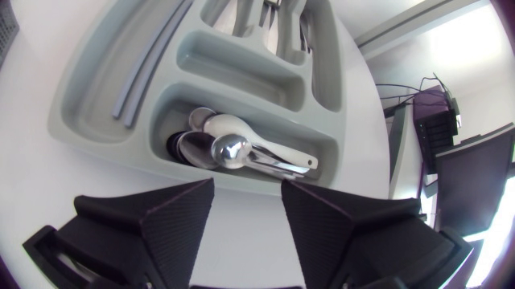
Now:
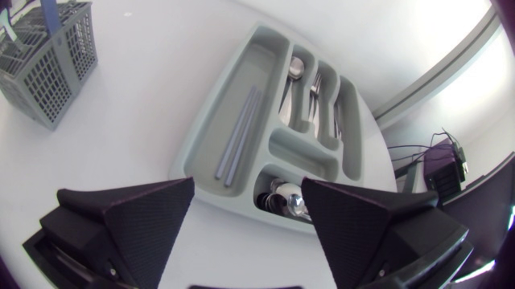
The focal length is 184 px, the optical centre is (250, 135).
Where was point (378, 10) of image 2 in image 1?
out of view
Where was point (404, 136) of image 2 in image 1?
[390, 74]
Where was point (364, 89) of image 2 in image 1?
[344, 18]
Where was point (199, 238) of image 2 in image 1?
hidden
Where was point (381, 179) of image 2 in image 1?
[369, 116]
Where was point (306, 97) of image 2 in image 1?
[257, 2]
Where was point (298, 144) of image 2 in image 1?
[236, 53]
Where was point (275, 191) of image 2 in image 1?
[201, 128]
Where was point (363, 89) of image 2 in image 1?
[342, 18]
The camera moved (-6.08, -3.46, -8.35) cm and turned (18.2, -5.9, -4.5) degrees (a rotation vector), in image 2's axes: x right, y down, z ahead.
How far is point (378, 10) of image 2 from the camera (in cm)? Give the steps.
Same point in image 1: out of view, so can't triangulate
Depth by eye ≈ 38.2 cm
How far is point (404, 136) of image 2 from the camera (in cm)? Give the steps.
Same point in image 1: (390, 74)
Lens distortion: too large to triangulate
Depth by eye ≈ 78.5 cm
